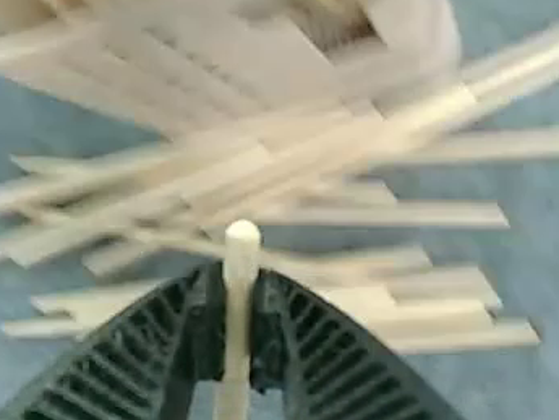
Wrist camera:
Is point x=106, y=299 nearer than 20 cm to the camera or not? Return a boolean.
false

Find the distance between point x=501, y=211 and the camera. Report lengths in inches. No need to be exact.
It's about 12 in away.

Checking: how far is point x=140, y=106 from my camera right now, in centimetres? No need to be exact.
I'd say 28 cm.

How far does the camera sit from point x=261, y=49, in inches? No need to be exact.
Around 10 in.

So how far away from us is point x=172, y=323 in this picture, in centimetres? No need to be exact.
11 cm from the camera.

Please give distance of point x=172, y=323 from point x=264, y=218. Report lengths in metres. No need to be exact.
Roughly 0.22 m in a straight line.

